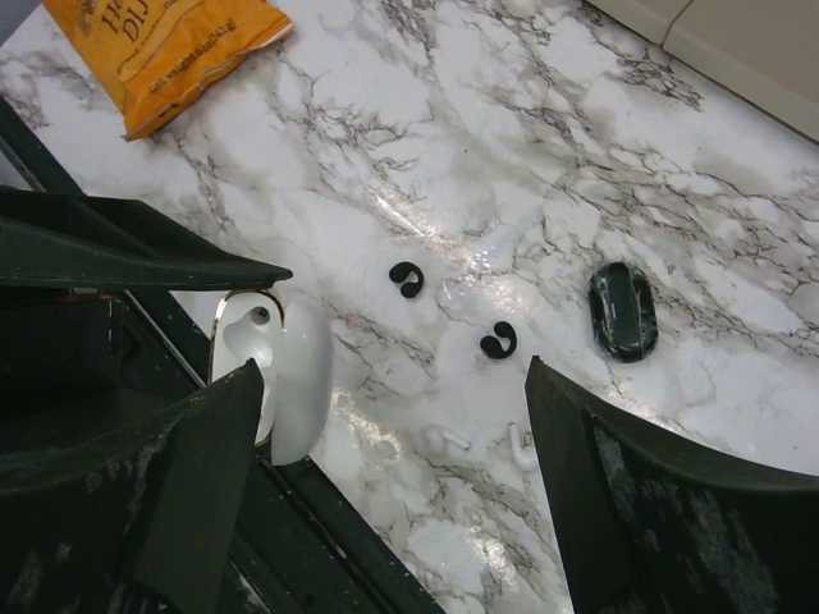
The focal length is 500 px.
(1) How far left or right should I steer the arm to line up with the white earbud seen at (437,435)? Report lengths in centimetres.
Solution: right 2
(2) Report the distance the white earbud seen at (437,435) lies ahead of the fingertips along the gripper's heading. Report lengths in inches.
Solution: 3
